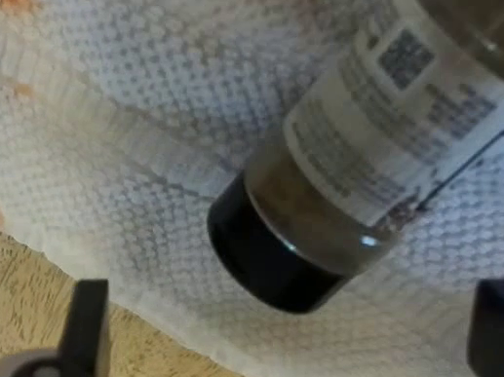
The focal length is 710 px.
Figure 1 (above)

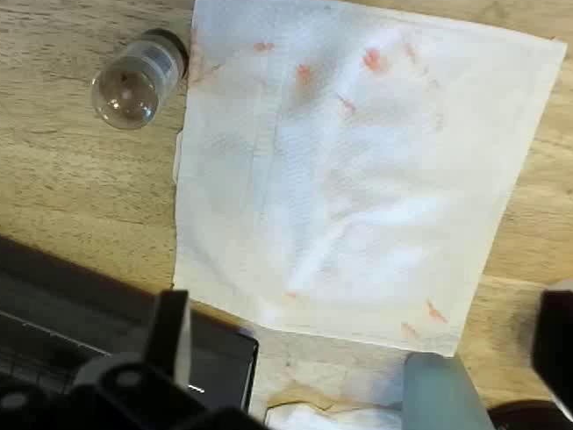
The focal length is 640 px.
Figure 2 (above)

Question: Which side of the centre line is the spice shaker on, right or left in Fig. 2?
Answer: Left.

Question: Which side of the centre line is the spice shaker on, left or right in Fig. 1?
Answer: Right.

